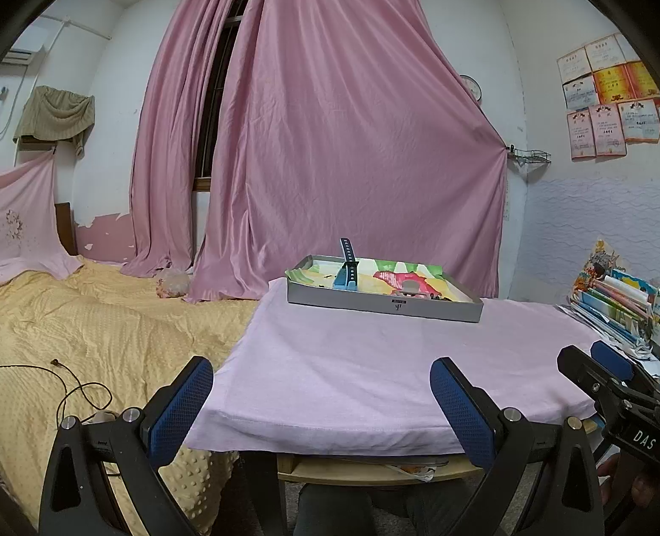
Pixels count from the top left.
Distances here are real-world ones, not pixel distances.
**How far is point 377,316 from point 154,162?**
about 164 centimetres

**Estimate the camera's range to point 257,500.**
about 26 centimetres

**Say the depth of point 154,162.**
about 128 centimetres

